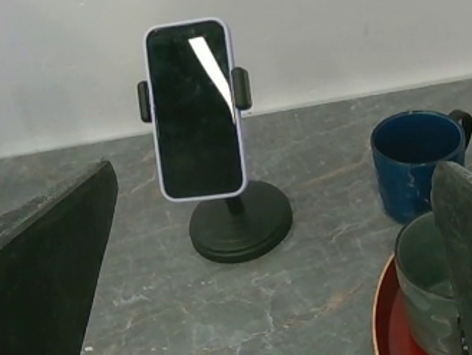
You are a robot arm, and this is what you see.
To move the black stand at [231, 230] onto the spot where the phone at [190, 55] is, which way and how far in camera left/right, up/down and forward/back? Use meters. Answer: 0.025 meters left, 0.173 meters up, 0.116 meters back
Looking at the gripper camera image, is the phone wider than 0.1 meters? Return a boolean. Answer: false
